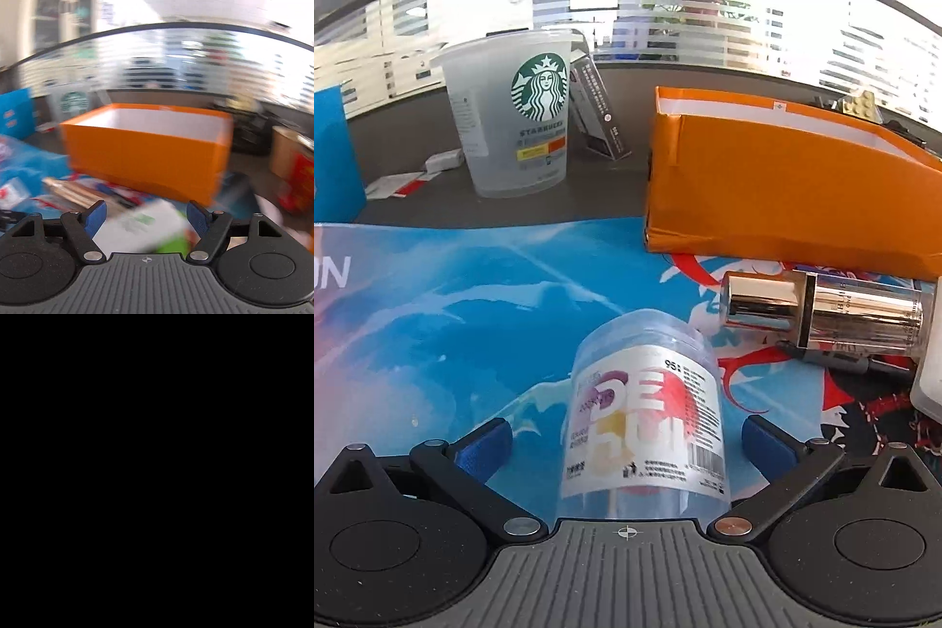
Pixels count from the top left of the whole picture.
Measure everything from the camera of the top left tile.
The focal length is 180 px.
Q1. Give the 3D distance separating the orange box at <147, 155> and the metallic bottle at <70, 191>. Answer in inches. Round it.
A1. Straight line: 5 in.

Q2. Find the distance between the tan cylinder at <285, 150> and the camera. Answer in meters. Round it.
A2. The depth is 0.31 m.

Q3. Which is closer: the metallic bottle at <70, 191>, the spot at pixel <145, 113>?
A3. Going with the metallic bottle at <70, 191>.

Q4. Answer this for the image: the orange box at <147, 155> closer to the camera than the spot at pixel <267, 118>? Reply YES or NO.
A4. YES

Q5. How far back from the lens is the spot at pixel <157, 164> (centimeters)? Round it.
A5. 26 cm or so.

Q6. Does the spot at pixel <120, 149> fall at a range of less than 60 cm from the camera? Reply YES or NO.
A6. YES

